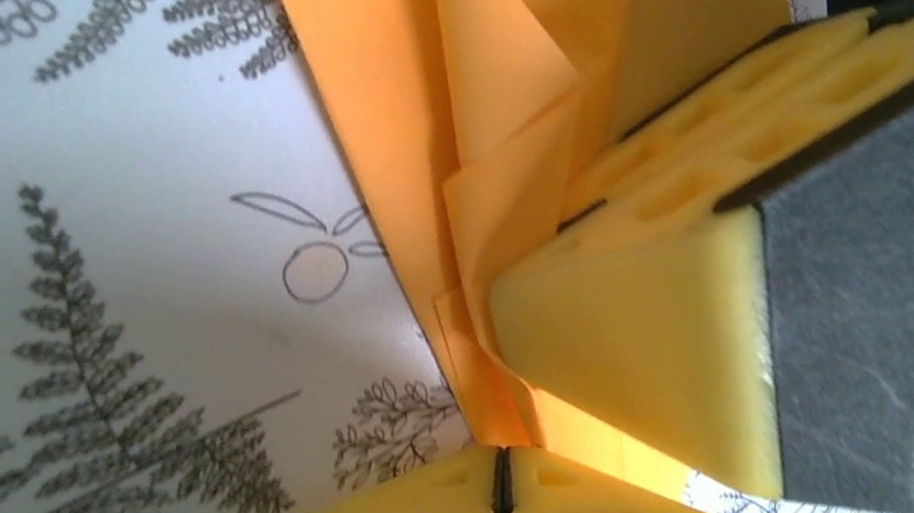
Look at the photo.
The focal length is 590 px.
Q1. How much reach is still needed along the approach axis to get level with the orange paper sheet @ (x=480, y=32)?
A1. 0.6 cm

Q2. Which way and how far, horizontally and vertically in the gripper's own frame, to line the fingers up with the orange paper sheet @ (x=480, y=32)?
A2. 0.3 cm left / 6.5 cm up

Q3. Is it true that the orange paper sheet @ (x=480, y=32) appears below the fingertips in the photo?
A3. no

